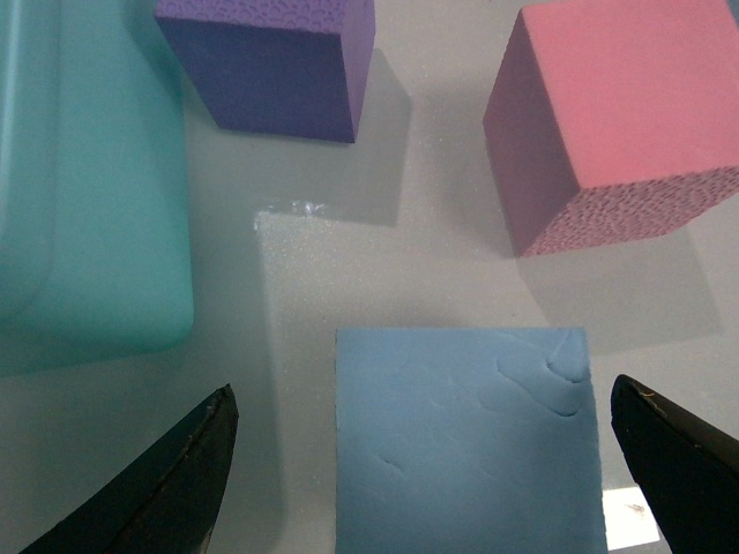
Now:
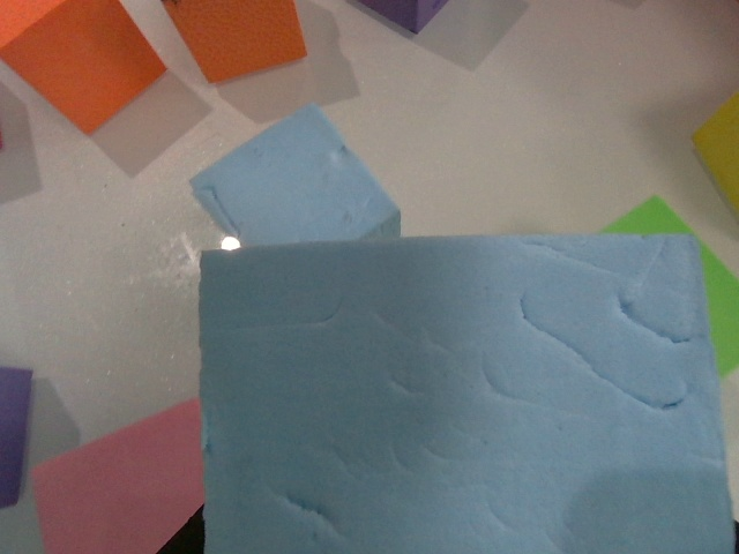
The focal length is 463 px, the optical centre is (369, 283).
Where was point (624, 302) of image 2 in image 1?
moved
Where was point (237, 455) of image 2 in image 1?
moved
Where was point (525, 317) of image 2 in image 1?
moved
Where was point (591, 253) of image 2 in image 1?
moved
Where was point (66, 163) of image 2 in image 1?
out of view
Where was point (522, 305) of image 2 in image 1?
moved
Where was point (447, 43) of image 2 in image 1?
out of view
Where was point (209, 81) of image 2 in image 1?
out of view
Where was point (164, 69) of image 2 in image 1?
out of view
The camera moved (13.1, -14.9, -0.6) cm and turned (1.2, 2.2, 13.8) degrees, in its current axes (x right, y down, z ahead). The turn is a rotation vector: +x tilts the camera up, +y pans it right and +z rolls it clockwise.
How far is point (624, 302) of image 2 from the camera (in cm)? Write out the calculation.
Same point in image 1: it moved, so can't triangulate
Estimated depth ≈ 5.7 cm
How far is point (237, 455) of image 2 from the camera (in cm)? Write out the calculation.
Same point in image 1: it moved, so can't triangulate
Estimated depth ≈ 5.8 cm
